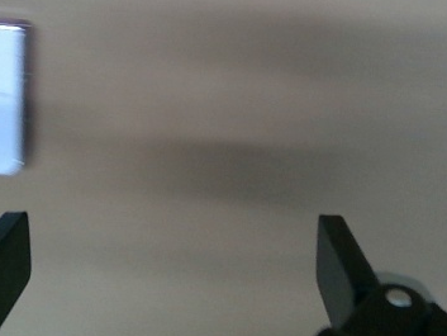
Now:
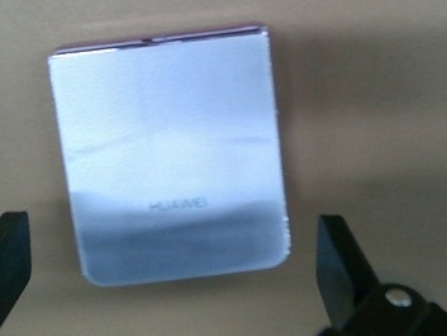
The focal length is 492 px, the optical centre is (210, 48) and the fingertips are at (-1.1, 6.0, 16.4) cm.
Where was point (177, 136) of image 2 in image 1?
out of view
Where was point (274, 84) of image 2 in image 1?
[21, 62]
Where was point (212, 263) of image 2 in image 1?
out of view
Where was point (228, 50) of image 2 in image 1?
out of view
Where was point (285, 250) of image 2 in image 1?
[15, 164]
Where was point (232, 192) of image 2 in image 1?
out of view
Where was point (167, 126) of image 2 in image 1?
out of view
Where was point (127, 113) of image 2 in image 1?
out of view
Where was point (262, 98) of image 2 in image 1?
[10, 69]
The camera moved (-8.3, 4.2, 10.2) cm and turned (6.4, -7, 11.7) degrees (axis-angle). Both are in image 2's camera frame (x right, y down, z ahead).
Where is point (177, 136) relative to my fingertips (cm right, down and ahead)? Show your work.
Same point in image 1: out of view, so can't triangulate
Depth: about 16.3 cm
Right of the camera = (x - centre x) * depth / focal length = (177 - 210) * 16.3 / 492 = -1.1 cm
Down from the camera = (y - centre y) * depth / focal length = (136 - 48) * 16.3 / 492 = 2.9 cm
Offset = (right, down, depth) - fingertips = (-1.1, 2.9, 16.3) - (-1.1, 6.0, 16.4) = (0.0, -3.1, -0.1) cm
Would the fingertips close on that exact spot? no
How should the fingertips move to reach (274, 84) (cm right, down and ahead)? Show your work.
Same point in image 1: (21, 62)
Lens distortion: small
Corrected for the turn = (21, 62) rotated by (-6.4, 7, -11.7) degrees = (97, 147)
Disparity in x = 97 - 274 = -177 px
Pixels from centre = 97 - 210 = -113 px
Depth = (focal length * move right - pixels from centre * move ahead) / disparity = (492 * (-8.3) - (-113) * 10.2) / (-177) = (-4083.6 - (-1152.6)) / (-177) = -2931 / (-177) = 16.6 cm
Right of the camera = (x - centre x) * depth / focal length = (274 - 210) * 16.6 / 492 = 2.2 cm
Down from the camera = (y - centre y) * depth / focal length = (84 - 48) * 16.6 / 492 = 1.2 cm
Offset = (right, down, depth) - fingertips = (2.2, 1.2, 16.6) - (-1.1, 6.0, 16.4) = (3.3, -4.8, 0.2) cm
Would the fingertips close on that exact spot? no
